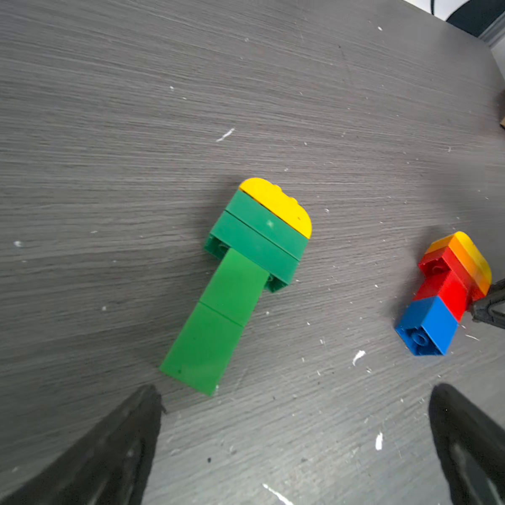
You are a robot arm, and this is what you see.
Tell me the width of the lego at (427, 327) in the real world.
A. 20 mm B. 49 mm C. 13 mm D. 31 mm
B.
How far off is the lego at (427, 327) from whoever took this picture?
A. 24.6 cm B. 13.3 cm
A.
